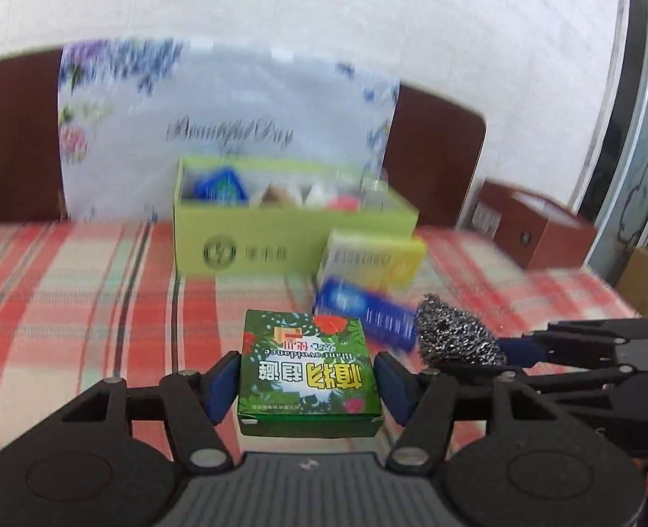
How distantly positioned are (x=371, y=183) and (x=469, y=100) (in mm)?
277

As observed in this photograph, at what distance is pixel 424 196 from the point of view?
605 millimetres

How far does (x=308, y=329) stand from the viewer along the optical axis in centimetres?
15.5

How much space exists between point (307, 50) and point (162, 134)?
0.23 m

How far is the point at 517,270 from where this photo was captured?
0.57m

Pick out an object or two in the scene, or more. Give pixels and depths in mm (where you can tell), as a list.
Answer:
- yellow box (372, 258): 388 mm
- blue box (363, 311)
- scourer (455, 336)
- small green box (310, 375): 133 mm
- lime organizer box (291, 235): 367 mm
- plaid cloth (61, 295): 280 mm

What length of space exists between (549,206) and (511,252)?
1.011 feet

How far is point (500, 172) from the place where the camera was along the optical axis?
67.0 cm

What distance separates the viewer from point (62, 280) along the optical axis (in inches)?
11.67

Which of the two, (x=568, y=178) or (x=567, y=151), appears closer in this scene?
(x=567, y=151)

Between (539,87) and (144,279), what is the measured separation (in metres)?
0.83

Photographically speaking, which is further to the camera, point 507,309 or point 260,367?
point 507,309

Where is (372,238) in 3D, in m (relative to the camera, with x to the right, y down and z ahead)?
(0.055, -0.028, 0.384)

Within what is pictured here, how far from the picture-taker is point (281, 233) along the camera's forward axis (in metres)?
0.36

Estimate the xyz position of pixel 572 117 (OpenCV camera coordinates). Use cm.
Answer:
(65.0, -38.2, 65.8)

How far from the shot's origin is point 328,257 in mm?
374

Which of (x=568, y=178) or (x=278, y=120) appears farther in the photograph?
(x=568, y=178)

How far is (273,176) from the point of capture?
484mm
